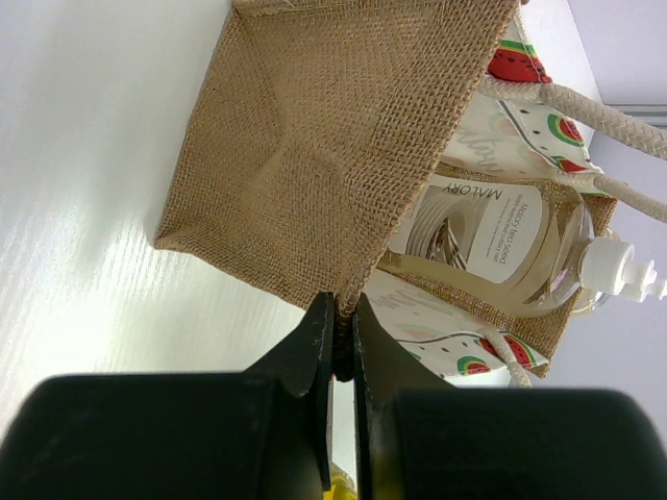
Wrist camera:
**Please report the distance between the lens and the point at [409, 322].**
Approx. 9.7 in

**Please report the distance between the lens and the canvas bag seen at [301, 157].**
Approx. 6.0 in

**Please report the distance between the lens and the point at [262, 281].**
Approx. 6.5 in

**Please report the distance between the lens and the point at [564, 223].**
Approx. 9.4 in

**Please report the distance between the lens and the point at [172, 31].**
Approx. 7.7 in

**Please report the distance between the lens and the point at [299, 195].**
Approx. 6.0 in

